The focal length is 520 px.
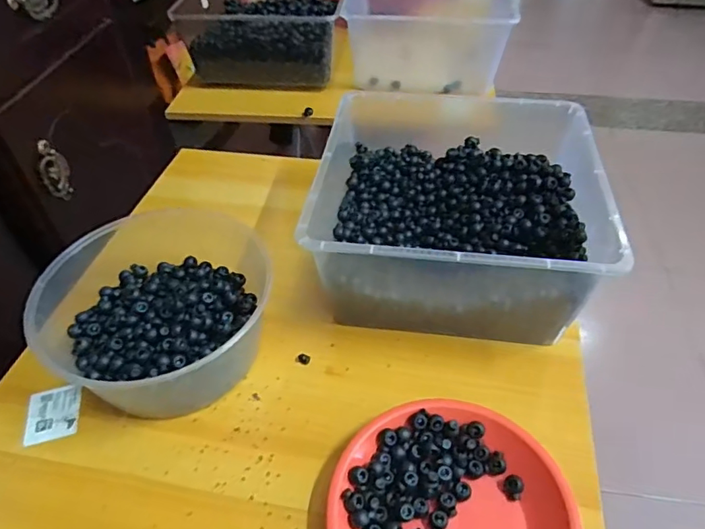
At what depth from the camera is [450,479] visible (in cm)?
44.1

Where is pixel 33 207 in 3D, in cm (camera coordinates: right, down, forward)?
(-41.5, -7.4, 67.0)

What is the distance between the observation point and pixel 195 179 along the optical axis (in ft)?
2.592

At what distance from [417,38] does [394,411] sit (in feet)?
2.629

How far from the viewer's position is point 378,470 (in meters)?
0.444

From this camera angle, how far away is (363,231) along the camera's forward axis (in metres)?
0.617

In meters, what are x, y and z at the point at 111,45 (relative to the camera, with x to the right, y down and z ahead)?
(-0.357, -0.323, 0.763)

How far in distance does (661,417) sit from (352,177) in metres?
0.912

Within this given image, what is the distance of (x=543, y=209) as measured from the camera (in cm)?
57.7

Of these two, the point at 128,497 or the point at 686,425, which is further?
the point at 686,425

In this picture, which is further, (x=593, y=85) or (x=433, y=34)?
(x=593, y=85)

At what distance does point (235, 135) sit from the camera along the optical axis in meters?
1.624

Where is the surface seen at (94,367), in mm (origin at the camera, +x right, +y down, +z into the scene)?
(-253, 101, 506)

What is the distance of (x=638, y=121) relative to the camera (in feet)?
5.501

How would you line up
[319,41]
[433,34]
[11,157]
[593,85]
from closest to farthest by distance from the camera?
[11,157], [319,41], [433,34], [593,85]

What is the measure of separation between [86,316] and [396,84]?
652 millimetres

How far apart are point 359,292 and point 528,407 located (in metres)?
0.199

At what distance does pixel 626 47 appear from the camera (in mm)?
2072

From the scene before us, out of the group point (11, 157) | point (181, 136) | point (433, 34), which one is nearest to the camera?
point (11, 157)

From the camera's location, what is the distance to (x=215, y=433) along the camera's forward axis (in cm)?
49.5

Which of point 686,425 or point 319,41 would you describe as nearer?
point 319,41

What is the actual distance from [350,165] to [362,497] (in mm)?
401

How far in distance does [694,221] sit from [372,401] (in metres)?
1.386
